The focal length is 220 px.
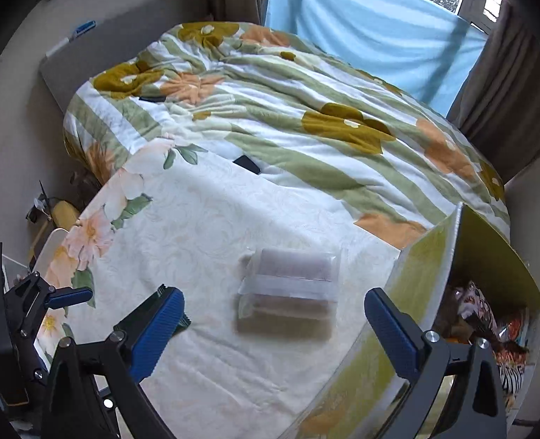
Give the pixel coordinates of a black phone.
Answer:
(247, 164)

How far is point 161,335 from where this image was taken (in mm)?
73

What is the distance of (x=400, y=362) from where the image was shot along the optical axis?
59 mm

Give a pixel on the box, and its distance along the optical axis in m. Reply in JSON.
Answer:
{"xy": [423, 260], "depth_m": 0.147}

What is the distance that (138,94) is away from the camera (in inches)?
24.39

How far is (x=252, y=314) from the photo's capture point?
192 mm

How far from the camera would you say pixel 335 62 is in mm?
743

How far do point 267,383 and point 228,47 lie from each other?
1149 mm

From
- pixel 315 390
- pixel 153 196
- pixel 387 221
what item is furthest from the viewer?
pixel 387 221

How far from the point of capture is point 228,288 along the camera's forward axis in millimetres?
201

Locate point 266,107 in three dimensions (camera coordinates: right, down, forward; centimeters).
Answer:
(-1.2, -34.5, 60.0)

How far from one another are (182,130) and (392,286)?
614mm

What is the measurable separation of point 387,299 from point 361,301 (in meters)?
0.132

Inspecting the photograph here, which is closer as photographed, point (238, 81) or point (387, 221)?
point (387, 221)

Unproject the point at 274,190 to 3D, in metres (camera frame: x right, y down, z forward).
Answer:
(0.005, -0.033, 0.248)

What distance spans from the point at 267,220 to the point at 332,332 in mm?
136

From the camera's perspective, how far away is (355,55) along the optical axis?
90.0cm

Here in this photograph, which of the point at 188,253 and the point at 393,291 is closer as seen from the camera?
the point at 393,291

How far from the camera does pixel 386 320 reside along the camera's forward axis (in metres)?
0.076
